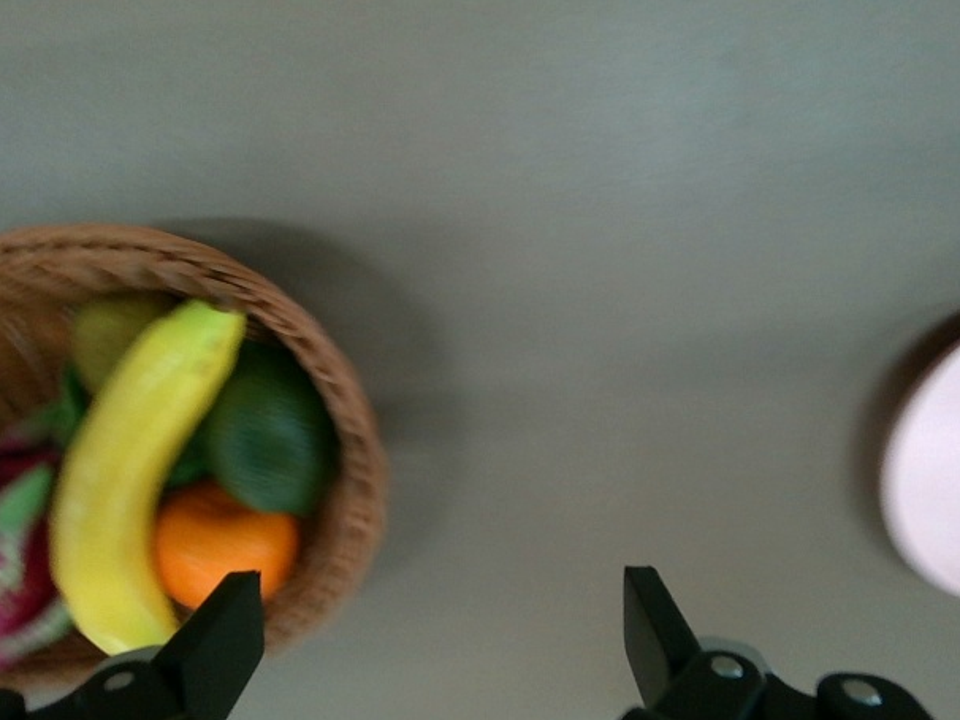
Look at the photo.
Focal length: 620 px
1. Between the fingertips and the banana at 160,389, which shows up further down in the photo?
the fingertips
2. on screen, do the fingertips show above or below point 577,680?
above
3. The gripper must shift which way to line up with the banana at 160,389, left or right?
left
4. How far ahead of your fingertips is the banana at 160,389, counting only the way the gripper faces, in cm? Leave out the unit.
10.8
